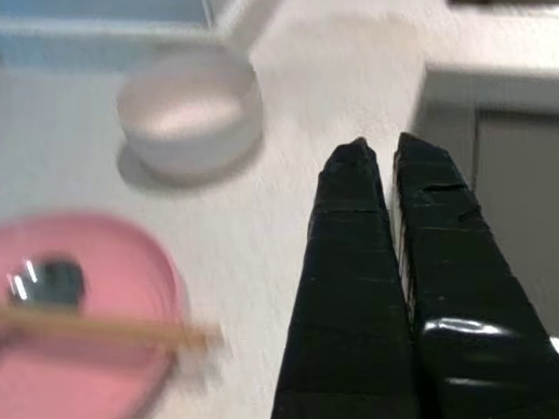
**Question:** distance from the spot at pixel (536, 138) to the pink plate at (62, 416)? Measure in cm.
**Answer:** approx. 49.3 cm

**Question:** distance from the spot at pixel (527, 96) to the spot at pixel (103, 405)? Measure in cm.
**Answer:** approx. 45.9 cm

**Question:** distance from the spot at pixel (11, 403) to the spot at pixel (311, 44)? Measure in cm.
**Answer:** approx. 38.0 cm

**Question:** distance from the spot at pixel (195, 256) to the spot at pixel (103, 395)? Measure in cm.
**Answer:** approx. 10.6 cm

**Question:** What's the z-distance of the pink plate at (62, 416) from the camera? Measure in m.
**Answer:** approx. 0.374 m

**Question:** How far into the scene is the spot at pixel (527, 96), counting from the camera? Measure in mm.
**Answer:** approx. 633 mm

